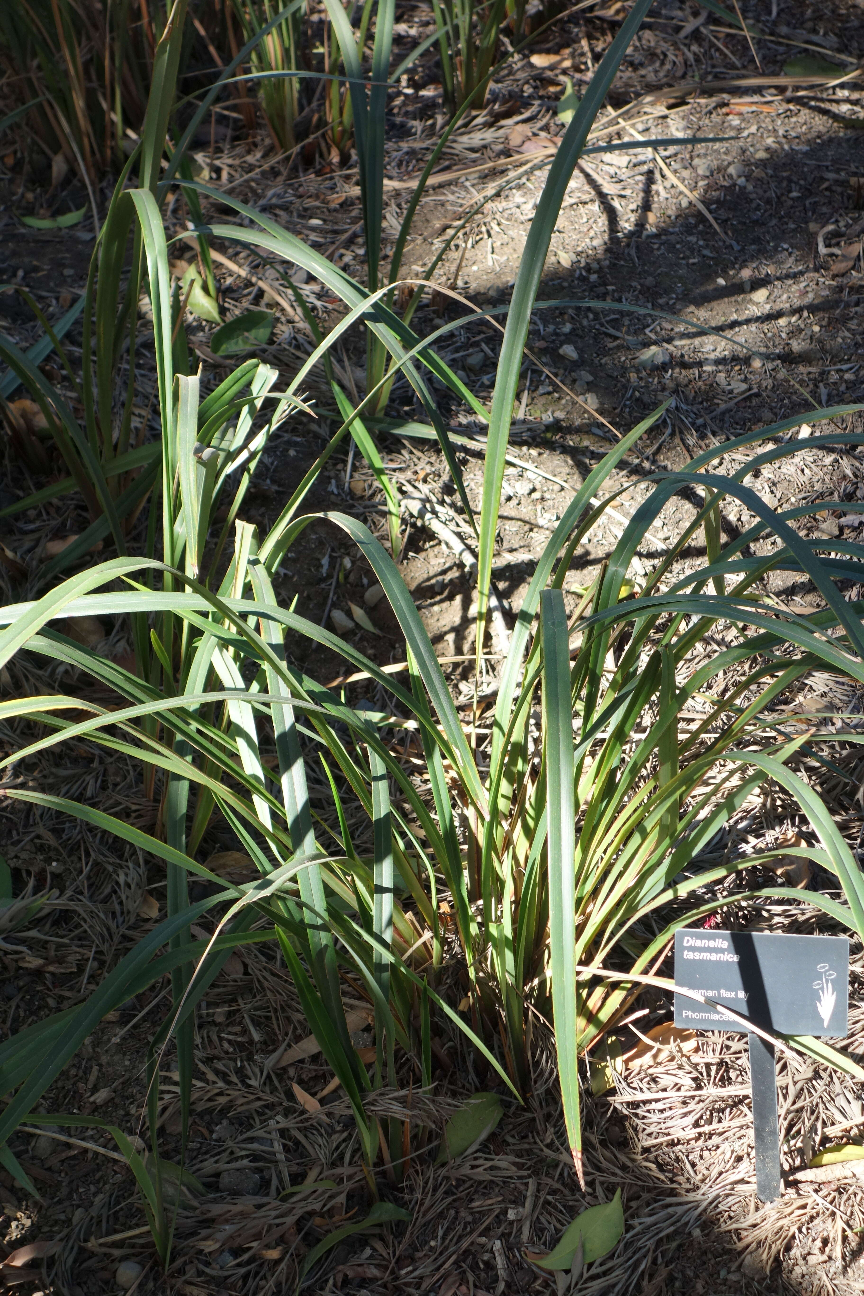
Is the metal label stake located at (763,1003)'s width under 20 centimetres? yes
